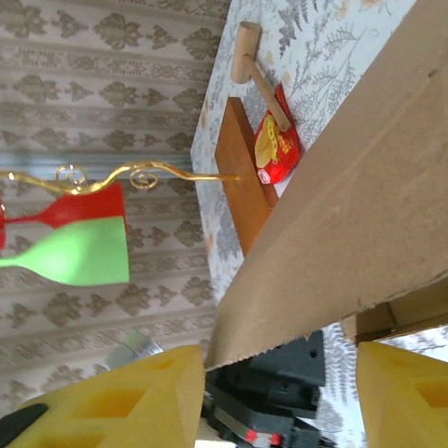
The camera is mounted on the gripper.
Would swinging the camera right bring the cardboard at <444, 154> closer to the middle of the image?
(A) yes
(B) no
(A)
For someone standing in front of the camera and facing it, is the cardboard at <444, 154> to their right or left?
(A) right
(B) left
(B)
